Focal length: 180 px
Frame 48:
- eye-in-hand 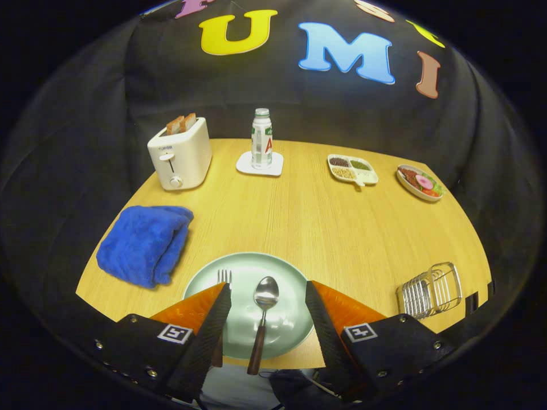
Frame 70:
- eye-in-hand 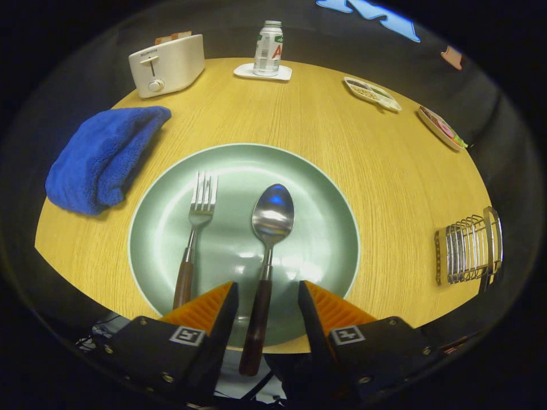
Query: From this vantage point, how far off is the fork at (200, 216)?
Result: Approximately 0.166 meters
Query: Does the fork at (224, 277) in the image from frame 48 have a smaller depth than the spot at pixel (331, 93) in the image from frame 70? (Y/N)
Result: Y
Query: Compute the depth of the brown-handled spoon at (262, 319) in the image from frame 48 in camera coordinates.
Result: Approximately 0.223 meters
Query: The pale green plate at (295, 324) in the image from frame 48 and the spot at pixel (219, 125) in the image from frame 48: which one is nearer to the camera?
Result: The pale green plate at (295, 324) in the image from frame 48
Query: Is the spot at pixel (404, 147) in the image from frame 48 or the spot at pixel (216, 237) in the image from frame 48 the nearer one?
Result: The spot at pixel (216, 237) in the image from frame 48
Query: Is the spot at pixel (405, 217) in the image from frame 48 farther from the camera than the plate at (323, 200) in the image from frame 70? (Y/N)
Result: Y
